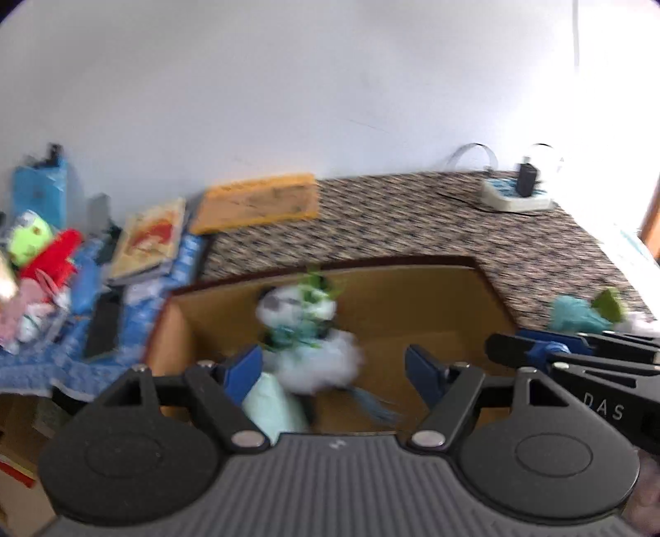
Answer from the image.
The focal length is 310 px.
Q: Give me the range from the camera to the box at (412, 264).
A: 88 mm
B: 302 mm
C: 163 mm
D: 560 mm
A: B: 302 mm
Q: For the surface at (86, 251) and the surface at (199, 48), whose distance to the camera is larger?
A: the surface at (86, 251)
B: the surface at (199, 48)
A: A: the surface at (86, 251)
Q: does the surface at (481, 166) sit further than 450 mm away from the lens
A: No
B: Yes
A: B: Yes
